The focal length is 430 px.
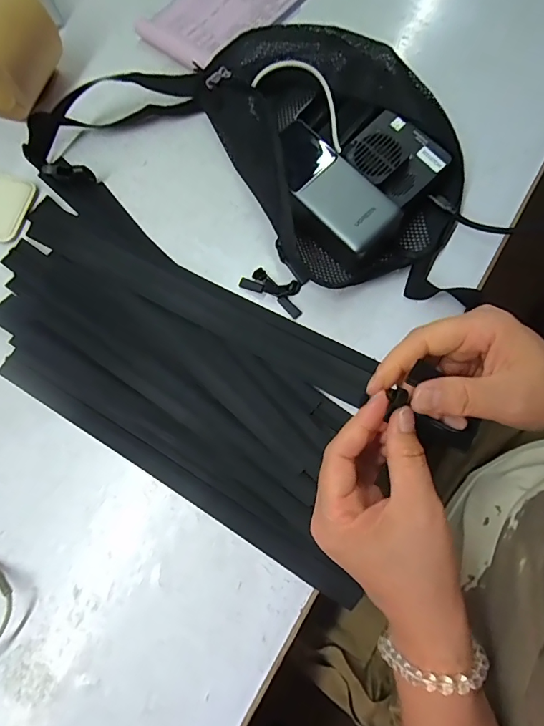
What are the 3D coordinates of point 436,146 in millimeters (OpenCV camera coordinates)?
(141, -185, 368)

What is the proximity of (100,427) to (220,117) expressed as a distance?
1.011 ft

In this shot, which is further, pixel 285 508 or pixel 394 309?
pixel 394 309

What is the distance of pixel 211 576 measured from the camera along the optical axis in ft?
1.085

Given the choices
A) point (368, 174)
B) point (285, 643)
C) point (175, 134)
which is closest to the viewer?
point (285, 643)

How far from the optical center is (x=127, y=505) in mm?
346

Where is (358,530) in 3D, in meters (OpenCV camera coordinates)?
(0.046, 0.089, 0.228)

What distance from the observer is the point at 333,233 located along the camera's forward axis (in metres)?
0.352

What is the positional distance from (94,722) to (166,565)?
0.113m

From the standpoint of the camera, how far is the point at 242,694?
30.8 cm

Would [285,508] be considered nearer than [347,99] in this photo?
Yes

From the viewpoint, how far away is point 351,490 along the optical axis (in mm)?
239

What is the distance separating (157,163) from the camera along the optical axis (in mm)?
429

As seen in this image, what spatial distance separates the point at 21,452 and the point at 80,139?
0.315 metres

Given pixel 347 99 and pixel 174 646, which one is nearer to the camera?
pixel 174 646

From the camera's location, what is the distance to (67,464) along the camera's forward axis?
35.7 centimetres

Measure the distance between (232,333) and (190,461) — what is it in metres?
0.113

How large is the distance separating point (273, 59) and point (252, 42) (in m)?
0.043

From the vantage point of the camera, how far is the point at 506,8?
68.0 centimetres

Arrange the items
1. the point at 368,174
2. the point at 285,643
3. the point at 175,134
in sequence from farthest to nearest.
the point at 175,134 → the point at 368,174 → the point at 285,643

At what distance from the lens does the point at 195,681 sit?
1.024ft

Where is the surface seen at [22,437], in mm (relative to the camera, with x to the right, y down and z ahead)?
(-211, 63, 365)

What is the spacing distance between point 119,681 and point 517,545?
302mm
